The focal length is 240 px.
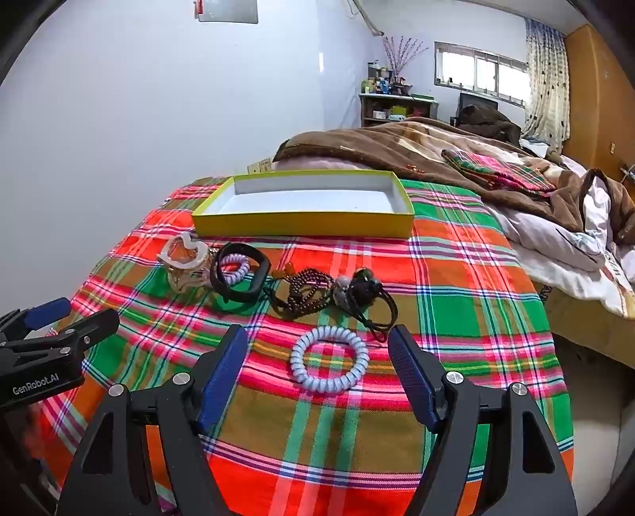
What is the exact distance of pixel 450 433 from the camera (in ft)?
0.155

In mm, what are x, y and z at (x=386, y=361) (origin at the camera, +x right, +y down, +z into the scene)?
(51, 68, 162)

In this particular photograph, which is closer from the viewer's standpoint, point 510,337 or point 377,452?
point 377,452

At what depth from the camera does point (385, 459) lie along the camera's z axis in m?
0.108

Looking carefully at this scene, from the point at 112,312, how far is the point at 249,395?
11.4 centimetres

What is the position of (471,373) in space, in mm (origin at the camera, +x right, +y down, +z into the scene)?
(116, 79, 142)

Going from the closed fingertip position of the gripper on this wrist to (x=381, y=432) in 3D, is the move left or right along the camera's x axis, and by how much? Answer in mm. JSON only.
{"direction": "right", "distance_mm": 40}

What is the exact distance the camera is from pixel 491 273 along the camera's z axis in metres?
0.217

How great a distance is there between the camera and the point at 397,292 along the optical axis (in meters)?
0.213

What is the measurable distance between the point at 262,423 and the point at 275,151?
149.5 centimetres

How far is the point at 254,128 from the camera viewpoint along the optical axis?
1.172 m

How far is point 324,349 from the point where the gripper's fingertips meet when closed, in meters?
0.051

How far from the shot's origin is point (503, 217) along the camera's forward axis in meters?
0.431

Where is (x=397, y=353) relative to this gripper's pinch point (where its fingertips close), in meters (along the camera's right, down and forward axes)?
(0.036, 0.003, -0.027)

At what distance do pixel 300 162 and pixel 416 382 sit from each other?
0.618 metres

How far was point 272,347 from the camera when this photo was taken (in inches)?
6.86

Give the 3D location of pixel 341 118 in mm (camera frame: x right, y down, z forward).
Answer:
(225, -1282, 1826)

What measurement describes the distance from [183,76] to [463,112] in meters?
2.271

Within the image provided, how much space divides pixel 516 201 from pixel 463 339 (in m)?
0.499

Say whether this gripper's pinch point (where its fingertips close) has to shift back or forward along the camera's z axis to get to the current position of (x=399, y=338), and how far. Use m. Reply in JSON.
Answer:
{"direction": "back", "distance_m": 0.028}

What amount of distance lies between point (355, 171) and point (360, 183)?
0.022 meters

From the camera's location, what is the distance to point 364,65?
1808 mm

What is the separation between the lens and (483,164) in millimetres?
644

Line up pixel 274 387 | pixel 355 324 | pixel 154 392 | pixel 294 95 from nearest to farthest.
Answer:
pixel 154 392 → pixel 274 387 → pixel 355 324 → pixel 294 95

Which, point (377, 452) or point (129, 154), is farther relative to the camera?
point (129, 154)

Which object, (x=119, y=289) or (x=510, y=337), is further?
(x=119, y=289)

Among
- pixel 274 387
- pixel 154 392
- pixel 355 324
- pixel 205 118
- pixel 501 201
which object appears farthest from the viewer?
pixel 205 118
